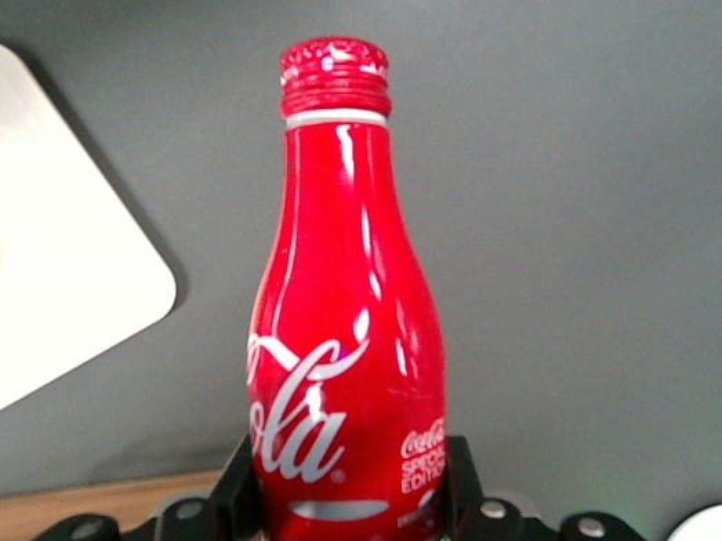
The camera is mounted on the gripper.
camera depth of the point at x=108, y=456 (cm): 54.4
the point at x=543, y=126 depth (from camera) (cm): 47.3
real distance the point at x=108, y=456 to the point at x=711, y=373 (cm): 63.2
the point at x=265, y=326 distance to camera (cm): 12.4
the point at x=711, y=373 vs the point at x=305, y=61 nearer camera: point at x=305, y=61
